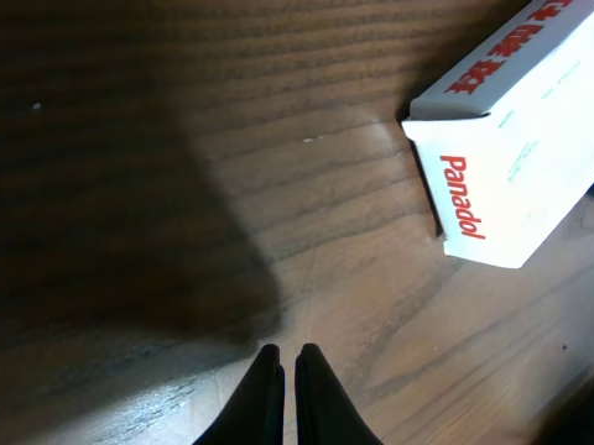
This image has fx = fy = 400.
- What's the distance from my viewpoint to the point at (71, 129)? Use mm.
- 63 millimetres.
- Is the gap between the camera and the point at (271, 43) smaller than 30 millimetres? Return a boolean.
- False
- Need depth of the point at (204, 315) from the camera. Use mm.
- 89 millimetres.
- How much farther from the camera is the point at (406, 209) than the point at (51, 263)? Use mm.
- 49 millimetres.
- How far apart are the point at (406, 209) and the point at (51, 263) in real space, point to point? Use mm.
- 89 millimetres.
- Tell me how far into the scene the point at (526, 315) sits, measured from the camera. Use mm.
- 190 millimetres.
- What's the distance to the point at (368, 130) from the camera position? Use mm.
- 99 millimetres.
